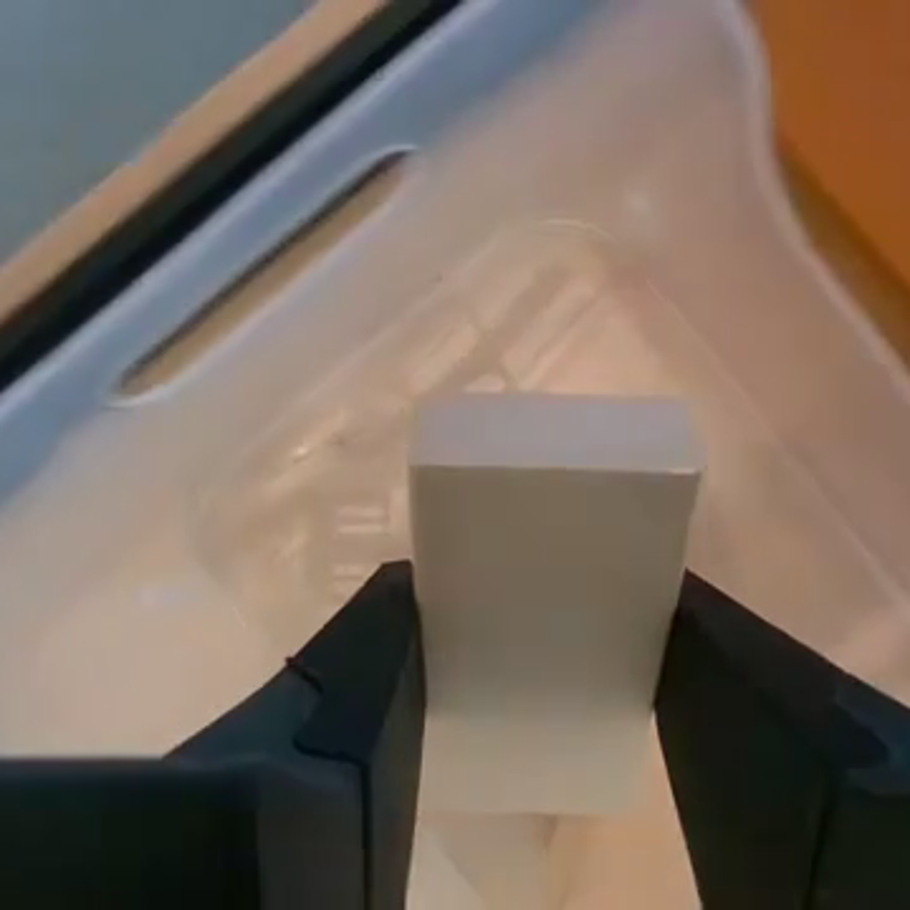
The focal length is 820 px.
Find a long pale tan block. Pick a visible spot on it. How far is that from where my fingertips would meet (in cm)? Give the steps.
Where the fingertips would meet: pixel (548, 606), depth ≈ 11.0 cm
Long pale tan block: pixel (552, 476), depth ≈ 8.2 cm
Ahead = object depth - fingertip depth = 8.2 - 11.0 = -2.8 cm
Right of the fingertips ≈ -0.2 cm
Down from the fingertips ≈ -1.8 cm
Distance = sqrt(ahead^2 + right^2 + down^2) = sqrt((-2.8)^2 + (-0.2)^2 + (-1.8)^2) = 3.3 cm
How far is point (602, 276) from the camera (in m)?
0.186
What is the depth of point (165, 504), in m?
0.176
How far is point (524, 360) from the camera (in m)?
0.185
